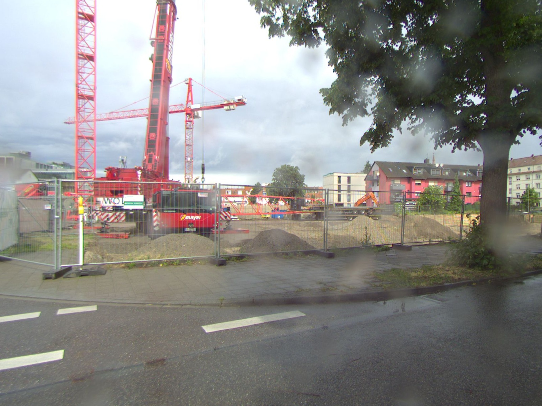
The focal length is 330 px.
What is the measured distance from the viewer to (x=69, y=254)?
9615 millimetres

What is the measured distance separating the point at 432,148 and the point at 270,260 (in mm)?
6077

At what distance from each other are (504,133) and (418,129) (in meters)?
2.41

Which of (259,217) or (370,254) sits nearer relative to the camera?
(370,254)

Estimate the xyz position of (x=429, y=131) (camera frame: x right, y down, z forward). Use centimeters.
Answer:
(423, -184, 877)

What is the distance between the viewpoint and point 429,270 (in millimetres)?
7672

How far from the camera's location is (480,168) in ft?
27.9

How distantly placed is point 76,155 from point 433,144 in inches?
1611

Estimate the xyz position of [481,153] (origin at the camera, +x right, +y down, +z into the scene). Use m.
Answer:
(5.49, -1.23, 8.51)

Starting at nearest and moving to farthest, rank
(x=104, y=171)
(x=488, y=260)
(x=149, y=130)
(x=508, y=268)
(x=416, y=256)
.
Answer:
(x=488, y=260), (x=508, y=268), (x=416, y=256), (x=104, y=171), (x=149, y=130)

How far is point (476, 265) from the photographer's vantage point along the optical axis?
8.00 m

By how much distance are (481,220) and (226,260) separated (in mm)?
6580

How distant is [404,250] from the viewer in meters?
11.1

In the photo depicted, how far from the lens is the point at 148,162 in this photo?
79.0 feet

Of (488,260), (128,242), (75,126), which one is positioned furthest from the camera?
(75,126)

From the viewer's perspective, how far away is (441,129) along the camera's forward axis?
8.34 metres

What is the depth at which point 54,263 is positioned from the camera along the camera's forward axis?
7392mm

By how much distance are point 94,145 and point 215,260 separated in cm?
3718

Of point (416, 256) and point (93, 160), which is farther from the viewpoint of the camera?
point (93, 160)

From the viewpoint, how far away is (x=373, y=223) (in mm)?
27725

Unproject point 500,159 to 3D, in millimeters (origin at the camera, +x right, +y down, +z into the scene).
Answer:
(5833, -1064, 8251)

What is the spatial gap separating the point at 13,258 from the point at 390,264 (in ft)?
32.8

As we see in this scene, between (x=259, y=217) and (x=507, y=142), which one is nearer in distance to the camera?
(x=507, y=142)
